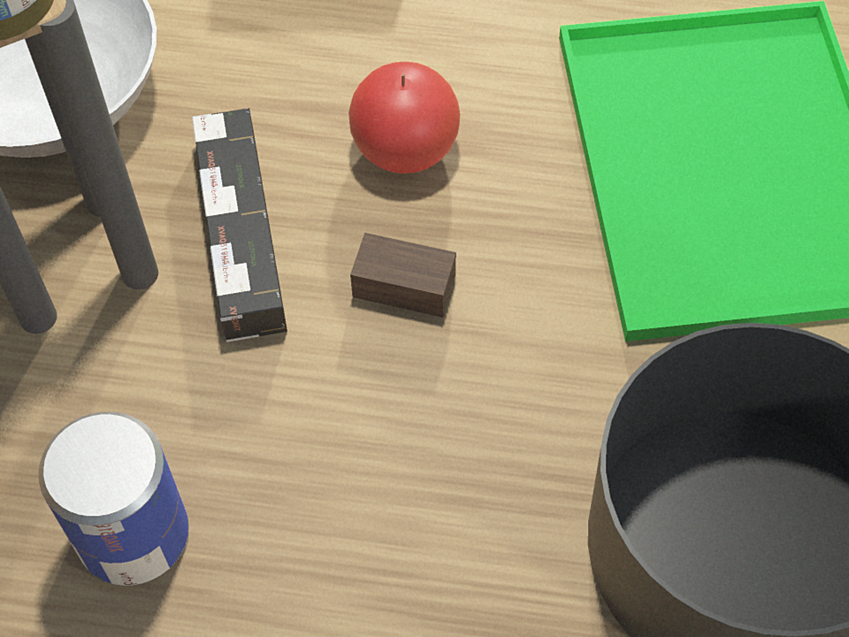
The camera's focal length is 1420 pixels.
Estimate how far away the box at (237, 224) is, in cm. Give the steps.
Actual span: about 4.4 cm
Edges: (208, 229), (268, 219)
Span in the image = sqrt((268 - 208)^2 + (229 - 219)^2) = 61 px
Depth = focal length * actual span / span in the image = 1420 * 4.4 / 61 = 102.4 cm
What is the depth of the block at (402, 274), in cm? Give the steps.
Actual span: about 7.2 cm
Edges: (353, 263), (452, 285)
Span in the image = sqrt((452 - 353)^2 + (285 - 263)^2) = 101 px
Depth = focal length * actual span / span in the image = 1420 * 7.2 / 101 = 101.2 cm
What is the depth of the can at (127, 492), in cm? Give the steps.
Actual span: about 7.1 cm
Edges: (61, 526), (170, 471)
Span in the image = sqrt((170 - 61)^2 + (526 - 471)^2) = 122 px
Depth = focal length * actual span / span in the image = 1420 * 7.1 / 122 = 82.6 cm
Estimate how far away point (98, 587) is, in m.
0.92
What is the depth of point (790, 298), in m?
1.02
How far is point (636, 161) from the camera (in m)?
1.08
